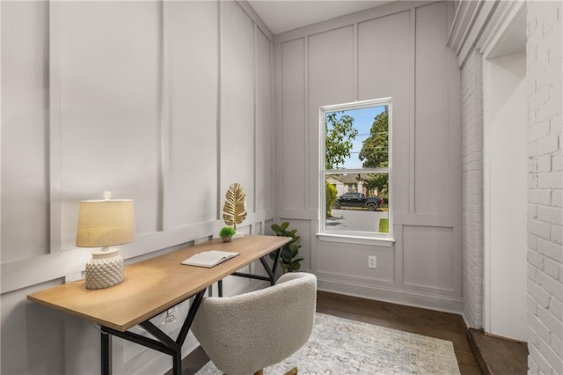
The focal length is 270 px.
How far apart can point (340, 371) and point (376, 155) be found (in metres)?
2.03

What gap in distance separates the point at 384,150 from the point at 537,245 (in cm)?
177

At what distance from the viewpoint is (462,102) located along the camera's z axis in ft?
8.09

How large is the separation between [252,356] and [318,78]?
2806mm

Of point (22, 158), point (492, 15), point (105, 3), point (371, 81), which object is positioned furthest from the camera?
point (371, 81)

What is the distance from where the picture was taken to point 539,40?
1.19m

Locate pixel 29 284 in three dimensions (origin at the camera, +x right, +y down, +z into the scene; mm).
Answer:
(-1042, 402, 1113)

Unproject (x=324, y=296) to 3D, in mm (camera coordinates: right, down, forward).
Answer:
(464, 1181, 2926)

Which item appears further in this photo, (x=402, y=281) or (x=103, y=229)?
(x=402, y=281)

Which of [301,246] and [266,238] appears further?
[301,246]

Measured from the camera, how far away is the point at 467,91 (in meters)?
2.29

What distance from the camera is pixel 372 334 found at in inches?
85.9

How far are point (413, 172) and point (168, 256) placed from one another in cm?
233

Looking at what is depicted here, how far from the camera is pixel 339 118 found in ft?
10.1

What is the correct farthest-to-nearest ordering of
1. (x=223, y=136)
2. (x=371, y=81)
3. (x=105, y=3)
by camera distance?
(x=371, y=81) → (x=223, y=136) → (x=105, y=3)

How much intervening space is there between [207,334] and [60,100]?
1.24m

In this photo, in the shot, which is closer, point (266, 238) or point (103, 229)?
point (103, 229)

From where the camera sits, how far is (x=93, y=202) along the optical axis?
1.11 meters

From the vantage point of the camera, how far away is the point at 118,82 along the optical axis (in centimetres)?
150

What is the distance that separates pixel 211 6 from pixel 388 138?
6.78ft

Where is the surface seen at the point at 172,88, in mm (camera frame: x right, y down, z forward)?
(-745, -678, 1845)

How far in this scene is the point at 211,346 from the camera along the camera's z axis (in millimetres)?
1149

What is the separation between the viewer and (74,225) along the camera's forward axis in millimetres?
1290
